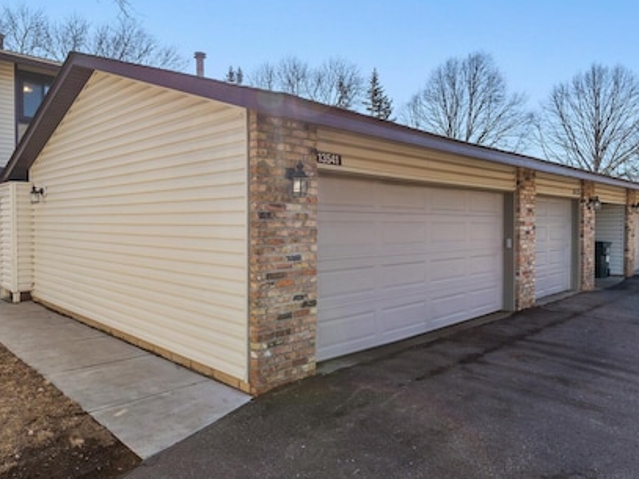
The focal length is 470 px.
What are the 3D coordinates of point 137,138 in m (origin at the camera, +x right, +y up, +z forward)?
(-2.40, 1.32, 5.82)

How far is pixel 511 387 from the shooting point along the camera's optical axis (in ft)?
16.1

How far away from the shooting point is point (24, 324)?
22.8 ft

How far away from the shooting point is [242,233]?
4.36 meters

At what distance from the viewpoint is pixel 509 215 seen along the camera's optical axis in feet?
27.8

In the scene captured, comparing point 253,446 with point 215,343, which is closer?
point 253,446

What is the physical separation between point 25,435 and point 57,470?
674 millimetres

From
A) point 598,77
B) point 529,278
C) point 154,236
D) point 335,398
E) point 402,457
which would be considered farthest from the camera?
point 598,77

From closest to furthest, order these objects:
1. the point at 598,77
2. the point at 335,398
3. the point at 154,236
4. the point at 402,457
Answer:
the point at 402,457
the point at 335,398
the point at 154,236
the point at 598,77

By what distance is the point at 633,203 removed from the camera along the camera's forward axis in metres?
13.8

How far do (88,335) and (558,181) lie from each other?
30.2 ft

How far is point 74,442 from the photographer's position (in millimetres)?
3484

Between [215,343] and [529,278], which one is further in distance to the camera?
[529,278]

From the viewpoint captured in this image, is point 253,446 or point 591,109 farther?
point 591,109

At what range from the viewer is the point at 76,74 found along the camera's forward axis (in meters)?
6.44

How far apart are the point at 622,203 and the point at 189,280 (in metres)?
12.9

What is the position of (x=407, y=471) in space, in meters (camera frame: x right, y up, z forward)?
(0.56, -1.52, 3.23)

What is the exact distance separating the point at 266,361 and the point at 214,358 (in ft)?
2.44

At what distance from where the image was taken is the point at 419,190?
21.9 feet

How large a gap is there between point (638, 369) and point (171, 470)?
510 cm

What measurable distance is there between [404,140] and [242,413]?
3279 millimetres

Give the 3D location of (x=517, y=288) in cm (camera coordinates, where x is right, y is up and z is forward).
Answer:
(335, -81, 845)

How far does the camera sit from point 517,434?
3863 mm
